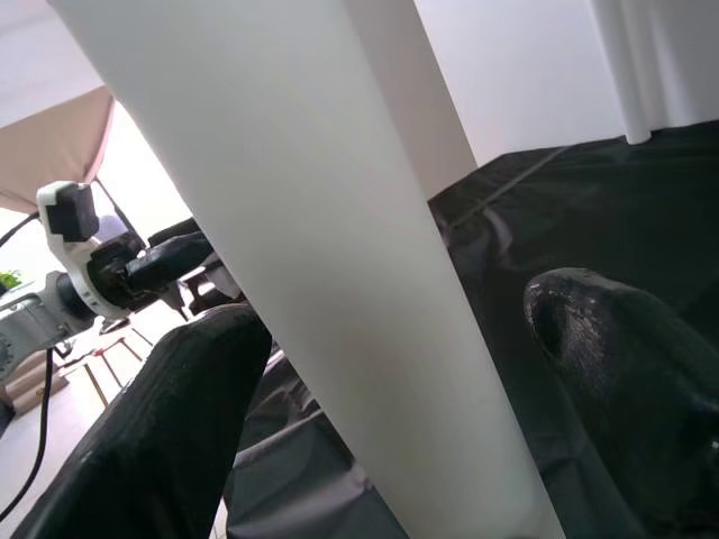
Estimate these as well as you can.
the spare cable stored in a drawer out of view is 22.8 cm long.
Give me the range from the camera to point <196, 508>. I need it in centimeters.

6.5 centimeters.

Let me know whether the leg near <338, 282> is farther from the camera than 4 centimeters.

Yes.

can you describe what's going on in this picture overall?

a wrist or gripper camera looks out between two dark, worn-looking fingers, with a big pale cylinder running diagonally across the view. behind it there's glossy black sheeting and white walls or panels. on the left, part of a white and black robot arm shows up against a very bright background.

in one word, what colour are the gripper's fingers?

black

How far away from the viewer does point <338, 345> sit, in centimeters?

7.4 centimeters.

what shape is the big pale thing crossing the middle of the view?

a long, smooth cylinder

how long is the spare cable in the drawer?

the spare cable is 22.8 cm long.

